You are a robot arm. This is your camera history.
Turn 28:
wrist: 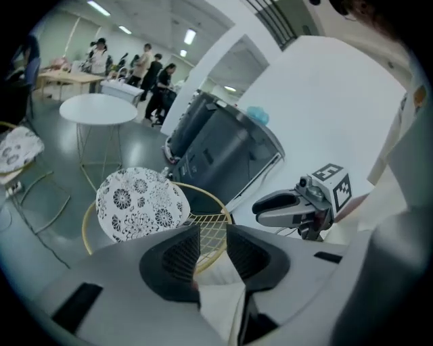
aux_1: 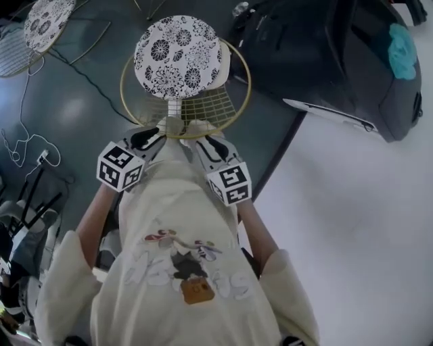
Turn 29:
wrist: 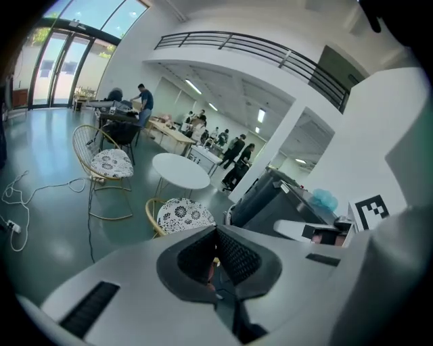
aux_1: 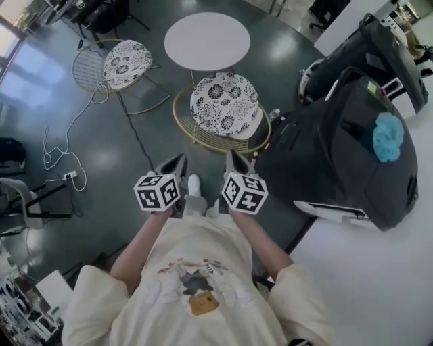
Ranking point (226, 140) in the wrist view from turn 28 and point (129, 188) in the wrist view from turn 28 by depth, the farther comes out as point (226, 140) in the wrist view from turn 28.
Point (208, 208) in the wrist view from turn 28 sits 82.7 cm from the camera.
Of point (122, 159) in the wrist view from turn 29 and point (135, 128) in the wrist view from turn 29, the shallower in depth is point (122, 159) in the wrist view from turn 29.
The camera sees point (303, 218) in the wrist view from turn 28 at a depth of 14.8 cm.
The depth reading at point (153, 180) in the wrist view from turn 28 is 51.7 cm.
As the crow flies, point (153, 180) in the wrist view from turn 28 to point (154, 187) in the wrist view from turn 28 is 4.5 cm.
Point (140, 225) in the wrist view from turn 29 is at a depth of 83.8 cm.
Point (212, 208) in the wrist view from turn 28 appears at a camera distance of 82.5 cm.
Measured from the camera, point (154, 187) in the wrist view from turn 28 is 49.9 cm away.
